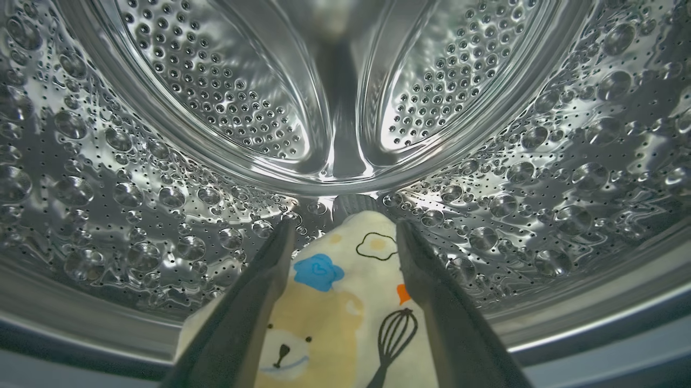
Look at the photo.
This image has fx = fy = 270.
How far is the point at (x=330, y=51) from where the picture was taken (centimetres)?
That's 28.9 cm.
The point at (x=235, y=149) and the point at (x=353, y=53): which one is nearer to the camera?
That's the point at (x=353, y=53).
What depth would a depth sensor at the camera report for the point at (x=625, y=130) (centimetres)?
About 21.4 cm.
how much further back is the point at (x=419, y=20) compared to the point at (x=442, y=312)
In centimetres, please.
That's about 21.9 cm.
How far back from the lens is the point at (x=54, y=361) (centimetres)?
9.1 cm from the camera.
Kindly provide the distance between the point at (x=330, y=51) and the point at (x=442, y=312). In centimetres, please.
It's about 28.9 cm.
